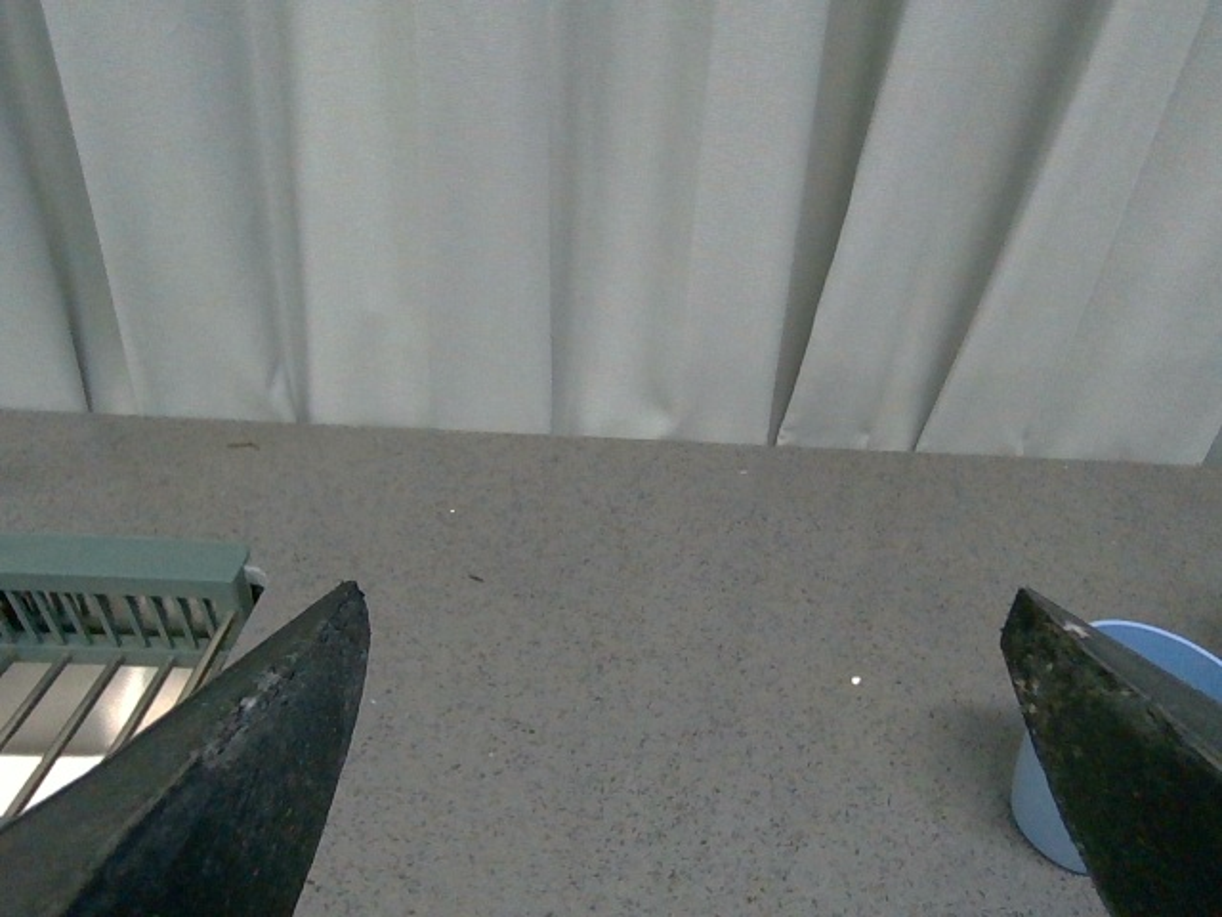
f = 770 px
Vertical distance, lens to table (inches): 14
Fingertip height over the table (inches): 11
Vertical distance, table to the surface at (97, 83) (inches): 10
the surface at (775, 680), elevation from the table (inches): 0
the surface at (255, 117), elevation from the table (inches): 10
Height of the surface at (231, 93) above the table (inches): 10
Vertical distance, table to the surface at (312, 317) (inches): 4
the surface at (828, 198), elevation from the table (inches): 8
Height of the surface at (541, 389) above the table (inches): 2
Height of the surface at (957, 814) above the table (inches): 0
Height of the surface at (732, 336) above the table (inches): 4
